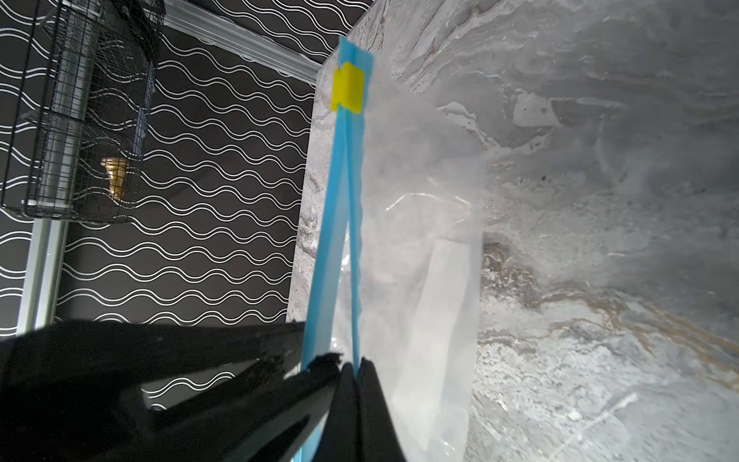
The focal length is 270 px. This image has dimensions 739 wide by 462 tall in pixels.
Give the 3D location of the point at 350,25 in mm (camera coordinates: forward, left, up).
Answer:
(487, 36, 358)

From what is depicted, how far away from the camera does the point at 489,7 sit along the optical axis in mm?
217

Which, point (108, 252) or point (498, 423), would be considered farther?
point (108, 252)

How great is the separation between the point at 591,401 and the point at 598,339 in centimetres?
3.0

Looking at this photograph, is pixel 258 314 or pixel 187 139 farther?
pixel 258 314

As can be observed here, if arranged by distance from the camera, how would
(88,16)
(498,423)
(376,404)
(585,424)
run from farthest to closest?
(88,16)
(498,423)
(585,424)
(376,404)

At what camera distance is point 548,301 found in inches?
6.43

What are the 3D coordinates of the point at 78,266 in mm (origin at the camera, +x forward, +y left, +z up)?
(435, 495, -56)

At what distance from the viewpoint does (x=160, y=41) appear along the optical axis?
0.479m

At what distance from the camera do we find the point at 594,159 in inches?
5.95

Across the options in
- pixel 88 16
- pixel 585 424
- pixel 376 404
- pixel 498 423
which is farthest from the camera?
pixel 88 16

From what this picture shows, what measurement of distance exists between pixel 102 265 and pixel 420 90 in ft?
1.909

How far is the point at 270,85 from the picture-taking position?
590 mm

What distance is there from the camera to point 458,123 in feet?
0.760

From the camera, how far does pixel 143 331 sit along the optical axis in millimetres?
79

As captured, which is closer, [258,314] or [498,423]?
[498,423]

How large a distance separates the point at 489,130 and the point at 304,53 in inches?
21.03

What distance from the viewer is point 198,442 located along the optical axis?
0.062m

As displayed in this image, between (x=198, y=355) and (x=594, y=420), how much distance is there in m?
0.183

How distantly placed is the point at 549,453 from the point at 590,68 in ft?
0.668

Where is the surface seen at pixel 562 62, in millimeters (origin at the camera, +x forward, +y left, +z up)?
(168, -119, 98)

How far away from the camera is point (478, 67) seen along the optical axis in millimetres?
221

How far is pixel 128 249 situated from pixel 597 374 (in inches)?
25.37
